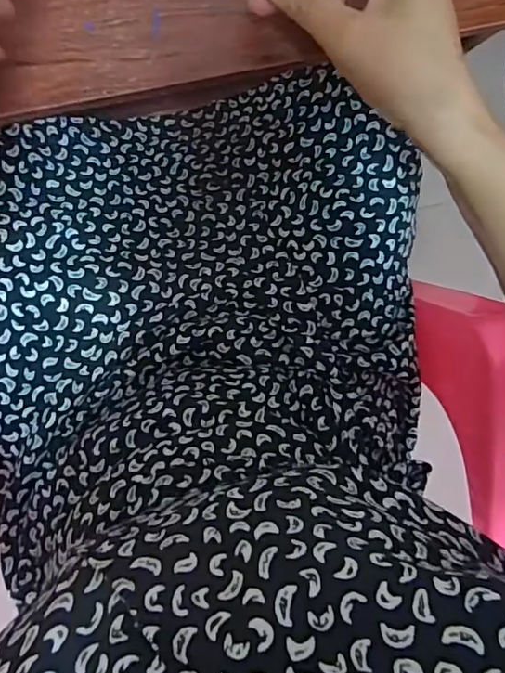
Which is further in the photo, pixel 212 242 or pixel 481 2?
pixel 212 242

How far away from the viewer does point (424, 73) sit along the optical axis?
239mm

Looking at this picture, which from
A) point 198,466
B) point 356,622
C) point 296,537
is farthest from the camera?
point 198,466

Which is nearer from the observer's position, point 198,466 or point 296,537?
point 296,537

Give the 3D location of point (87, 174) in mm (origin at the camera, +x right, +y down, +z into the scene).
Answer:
(-149, -148, 447)

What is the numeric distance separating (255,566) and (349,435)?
0.164 metres

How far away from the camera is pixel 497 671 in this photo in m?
0.210

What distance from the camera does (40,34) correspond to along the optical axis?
0.277m

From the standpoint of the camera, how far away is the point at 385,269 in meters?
0.447

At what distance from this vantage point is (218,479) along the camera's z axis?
34.4 centimetres

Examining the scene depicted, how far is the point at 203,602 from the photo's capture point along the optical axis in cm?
23.7

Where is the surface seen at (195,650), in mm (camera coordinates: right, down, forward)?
(-23, 121, 223)

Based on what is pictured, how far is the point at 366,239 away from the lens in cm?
43.8

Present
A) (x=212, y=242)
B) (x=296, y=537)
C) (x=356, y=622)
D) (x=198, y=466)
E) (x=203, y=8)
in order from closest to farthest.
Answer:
(x=356, y=622) < (x=296, y=537) < (x=203, y=8) < (x=198, y=466) < (x=212, y=242)

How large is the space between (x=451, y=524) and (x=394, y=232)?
235 millimetres

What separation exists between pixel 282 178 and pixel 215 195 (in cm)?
6.5

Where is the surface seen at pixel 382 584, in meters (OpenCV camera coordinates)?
(0.051, 0.097, 0.227)

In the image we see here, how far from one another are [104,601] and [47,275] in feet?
0.827

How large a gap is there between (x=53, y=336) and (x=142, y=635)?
9.93 inches

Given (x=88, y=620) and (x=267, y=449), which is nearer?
(x=88, y=620)

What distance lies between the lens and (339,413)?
39.7cm

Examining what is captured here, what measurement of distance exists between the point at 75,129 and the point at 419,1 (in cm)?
32.8

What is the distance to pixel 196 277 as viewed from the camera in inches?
17.09
